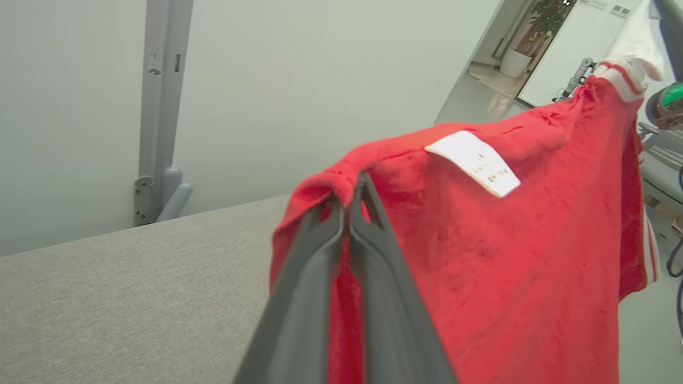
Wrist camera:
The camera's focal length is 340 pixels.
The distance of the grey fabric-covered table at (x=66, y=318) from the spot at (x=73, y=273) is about 2 inches.
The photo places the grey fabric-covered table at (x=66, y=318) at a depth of 12 inches.
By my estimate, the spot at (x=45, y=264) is 14 inches from the camera.
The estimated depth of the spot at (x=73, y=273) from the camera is 14 inches.
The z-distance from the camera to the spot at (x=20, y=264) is 13 inches.
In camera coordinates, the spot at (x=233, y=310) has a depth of 15 inches.
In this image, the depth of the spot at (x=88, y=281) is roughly 14 inches.
